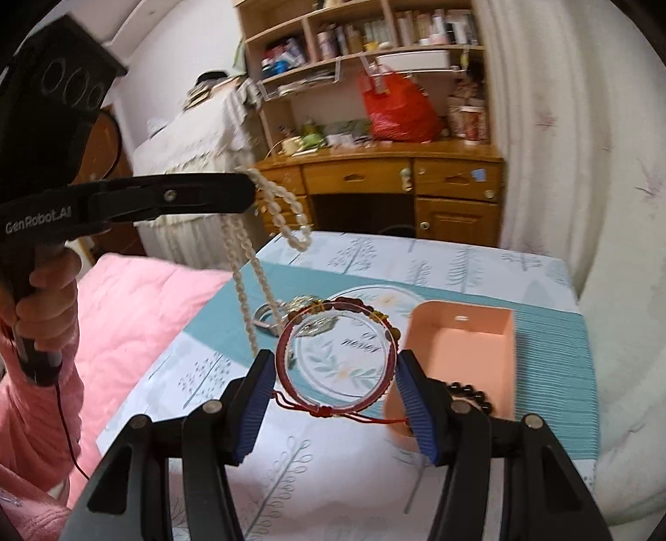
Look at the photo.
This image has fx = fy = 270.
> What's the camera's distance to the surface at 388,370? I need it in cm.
11.3 cm
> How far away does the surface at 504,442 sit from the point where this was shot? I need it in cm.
5.5 cm
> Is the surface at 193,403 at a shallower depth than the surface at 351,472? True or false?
false
